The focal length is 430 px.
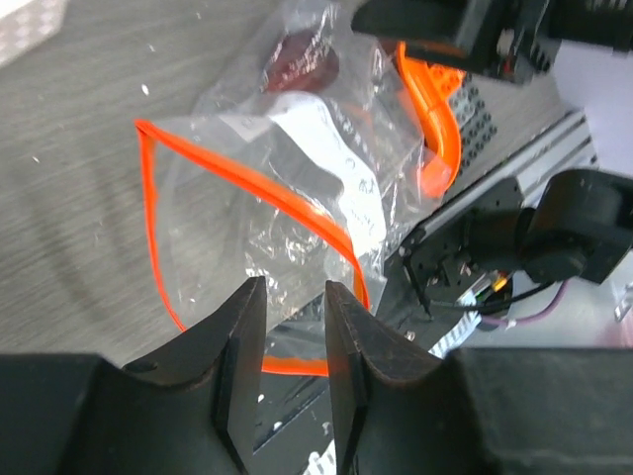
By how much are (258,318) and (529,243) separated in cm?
30.6

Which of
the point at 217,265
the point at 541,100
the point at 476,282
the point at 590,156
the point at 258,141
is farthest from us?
the point at 590,156

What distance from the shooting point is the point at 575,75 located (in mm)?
583

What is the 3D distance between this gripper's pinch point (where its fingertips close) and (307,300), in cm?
19.6

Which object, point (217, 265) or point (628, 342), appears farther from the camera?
point (628, 342)

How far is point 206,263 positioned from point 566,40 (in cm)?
25.3

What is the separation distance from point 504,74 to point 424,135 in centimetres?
14.8

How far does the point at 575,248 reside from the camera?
0.34 metres

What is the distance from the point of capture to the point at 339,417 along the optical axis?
3.96 inches

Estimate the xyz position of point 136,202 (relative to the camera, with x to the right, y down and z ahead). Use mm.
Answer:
(-116, -23, 271)

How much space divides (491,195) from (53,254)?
0.41 m

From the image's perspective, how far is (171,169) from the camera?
0.28 meters

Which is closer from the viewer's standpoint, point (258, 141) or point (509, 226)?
point (258, 141)

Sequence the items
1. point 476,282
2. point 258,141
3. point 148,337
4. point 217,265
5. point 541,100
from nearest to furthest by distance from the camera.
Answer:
point 258,141 → point 148,337 → point 217,265 → point 476,282 → point 541,100

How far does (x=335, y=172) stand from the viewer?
8.74 inches

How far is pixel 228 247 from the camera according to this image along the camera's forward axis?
30.6cm

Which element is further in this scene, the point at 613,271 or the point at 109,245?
the point at 613,271

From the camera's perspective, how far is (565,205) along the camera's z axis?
34.2 centimetres

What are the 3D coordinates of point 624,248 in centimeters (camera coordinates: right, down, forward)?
(22.4, 0.8, 31.6)

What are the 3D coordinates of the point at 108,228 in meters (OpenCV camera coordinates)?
(-0.130, -0.006, 0.261)

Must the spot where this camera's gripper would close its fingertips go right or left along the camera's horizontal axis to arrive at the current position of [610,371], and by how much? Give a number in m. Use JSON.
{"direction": "right", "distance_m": 0.032}

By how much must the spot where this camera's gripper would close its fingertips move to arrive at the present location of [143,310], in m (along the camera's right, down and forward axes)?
(-0.102, 0.028, 0.121)

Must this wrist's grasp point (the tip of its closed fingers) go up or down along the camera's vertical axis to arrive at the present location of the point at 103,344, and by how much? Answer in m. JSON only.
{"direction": "down", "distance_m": 0.047}

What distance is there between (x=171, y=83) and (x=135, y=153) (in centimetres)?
5.6

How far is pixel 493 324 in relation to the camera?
18.68 inches

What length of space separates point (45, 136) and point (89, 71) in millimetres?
49

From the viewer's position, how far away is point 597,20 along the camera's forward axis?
216 millimetres
